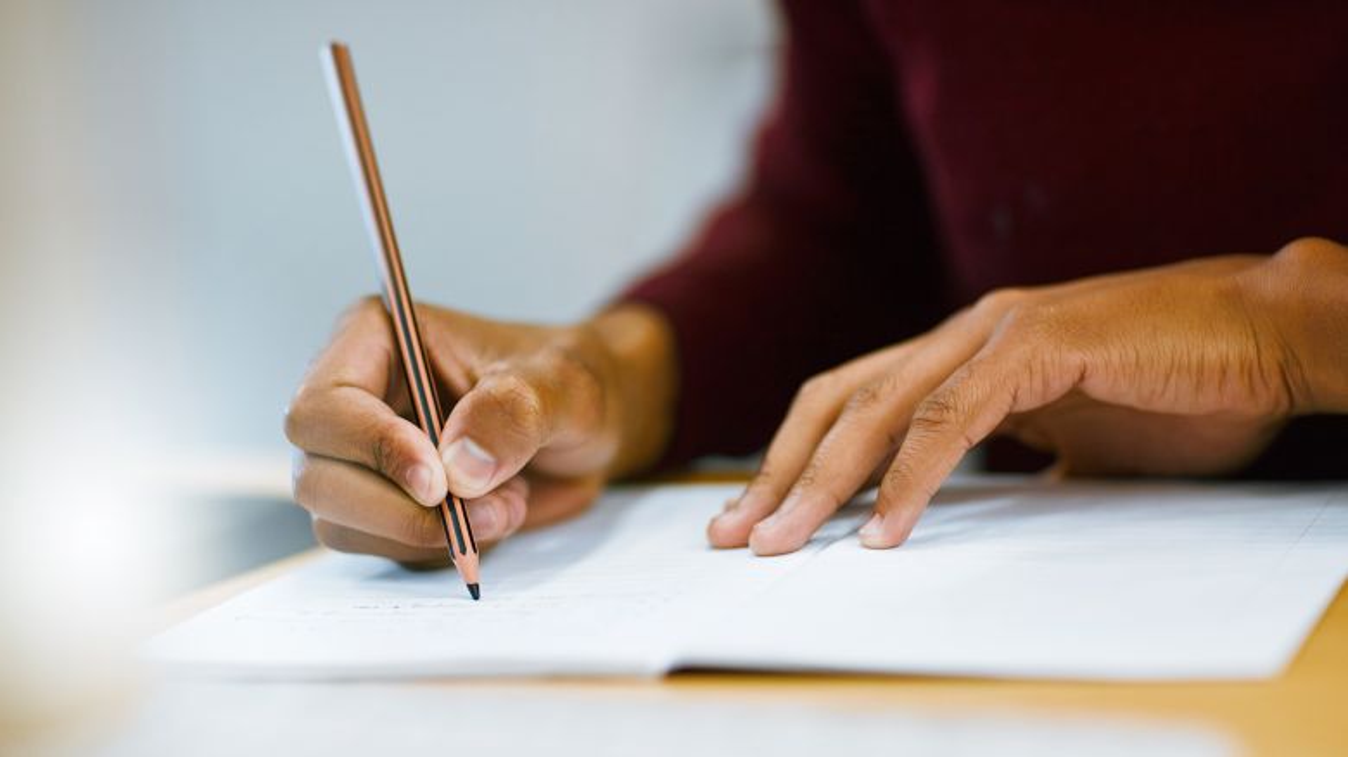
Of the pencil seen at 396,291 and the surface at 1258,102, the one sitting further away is the surface at 1258,102.
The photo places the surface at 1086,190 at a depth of 755 mm.
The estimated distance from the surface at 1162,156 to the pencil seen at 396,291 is 313 mm.
